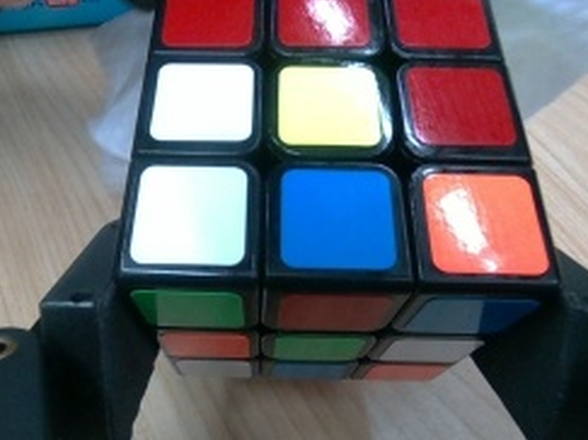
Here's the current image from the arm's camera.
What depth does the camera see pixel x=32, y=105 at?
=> The range from the camera to pixel x=32, y=105 is 0.192 metres.
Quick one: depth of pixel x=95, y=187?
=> From the viewpoint of this photo, pixel x=95, y=187 is 0.170 metres away.
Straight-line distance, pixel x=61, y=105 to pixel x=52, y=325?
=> Measured in 3D, the distance from pixel x=61, y=105 to pixel x=52, y=325 is 0.158 metres.
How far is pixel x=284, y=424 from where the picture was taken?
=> In camera coordinates, pixel x=284, y=424 has a depth of 0.128 metres.
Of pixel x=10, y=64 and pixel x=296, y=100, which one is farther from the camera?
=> Given pixel x=296, y=100 and pixel x=10, y=64, the farther one from the lens is pixel x=10, y=64.
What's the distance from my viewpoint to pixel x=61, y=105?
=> The depth at pixel x=61, y=105 is 0.194 metres.
